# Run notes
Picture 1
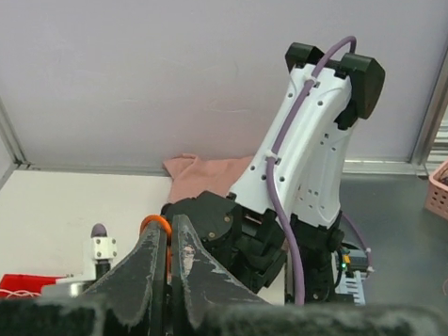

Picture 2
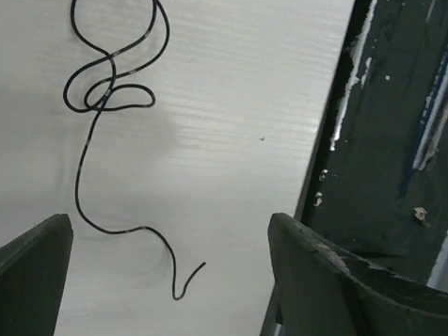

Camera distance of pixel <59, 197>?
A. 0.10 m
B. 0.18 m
B. 0.18 m
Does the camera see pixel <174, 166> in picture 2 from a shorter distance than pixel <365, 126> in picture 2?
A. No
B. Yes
B. Yes
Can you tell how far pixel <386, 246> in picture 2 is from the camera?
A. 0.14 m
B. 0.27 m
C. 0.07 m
B. 0.27 m
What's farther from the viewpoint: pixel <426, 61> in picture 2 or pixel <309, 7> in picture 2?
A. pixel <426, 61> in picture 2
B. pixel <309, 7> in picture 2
A. pixel <426, 61> in picture 2
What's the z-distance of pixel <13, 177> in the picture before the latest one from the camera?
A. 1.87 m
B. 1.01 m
B. 1.01 m
